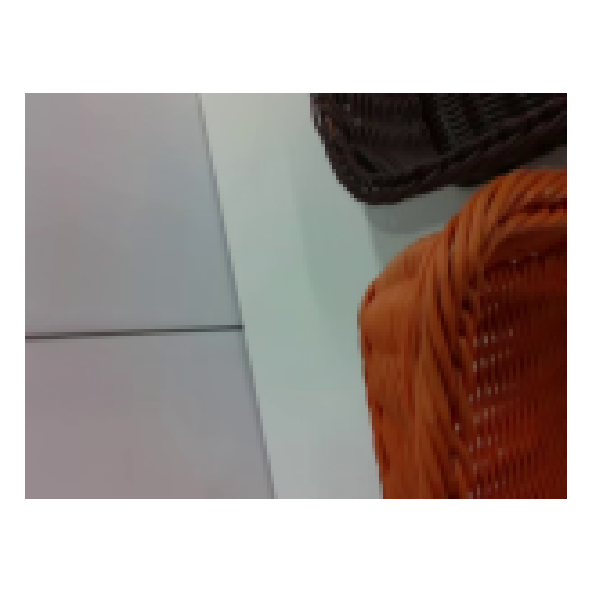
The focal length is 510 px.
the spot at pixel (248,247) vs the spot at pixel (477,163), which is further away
the spot at pixel (248,247)
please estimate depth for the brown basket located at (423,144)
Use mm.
around 442 mm
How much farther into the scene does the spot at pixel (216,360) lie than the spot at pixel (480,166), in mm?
around 154 mm
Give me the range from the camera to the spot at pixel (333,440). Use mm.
around 452 mm
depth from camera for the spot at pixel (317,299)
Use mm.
around 451 mm
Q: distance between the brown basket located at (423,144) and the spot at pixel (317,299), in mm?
around 160 mm
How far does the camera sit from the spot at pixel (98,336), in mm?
around 393 mm
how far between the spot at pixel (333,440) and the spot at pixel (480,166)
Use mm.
around 257 mm
